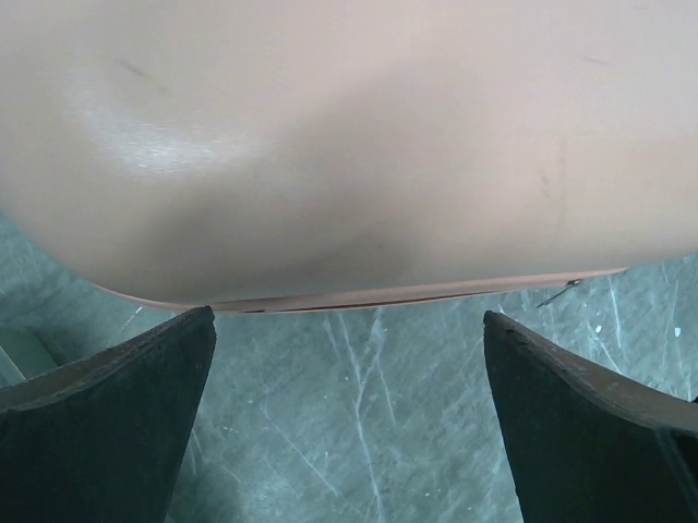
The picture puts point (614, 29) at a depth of 166 millimeters.
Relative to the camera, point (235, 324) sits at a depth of 371 millimeters.
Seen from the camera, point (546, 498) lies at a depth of 96 millimeters.
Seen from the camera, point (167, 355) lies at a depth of 117 millimeters.
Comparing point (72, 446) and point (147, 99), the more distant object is point (147, 99).
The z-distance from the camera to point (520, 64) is 154 millimeters.
